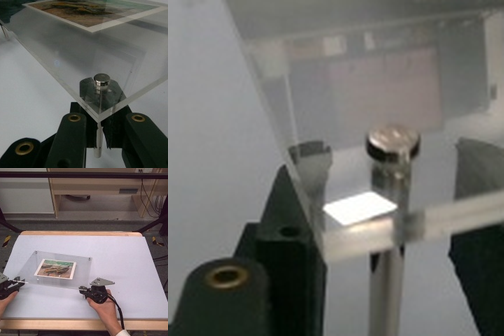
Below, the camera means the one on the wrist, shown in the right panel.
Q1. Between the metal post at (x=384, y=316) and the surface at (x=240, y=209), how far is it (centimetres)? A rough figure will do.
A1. Around 8 cm, point to point.

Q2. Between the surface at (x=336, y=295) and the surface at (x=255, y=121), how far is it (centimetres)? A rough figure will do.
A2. Around 7 cm, point to point.

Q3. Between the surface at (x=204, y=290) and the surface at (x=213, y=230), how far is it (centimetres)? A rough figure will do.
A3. Around 8 cm, point to point.

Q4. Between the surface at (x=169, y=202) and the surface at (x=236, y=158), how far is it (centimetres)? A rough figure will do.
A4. Around 3 cm, point to point.

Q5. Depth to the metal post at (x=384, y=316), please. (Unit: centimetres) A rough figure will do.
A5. Somewhere near 9 cm.

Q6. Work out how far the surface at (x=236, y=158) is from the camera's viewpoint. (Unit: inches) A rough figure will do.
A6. Depth: 7 in.

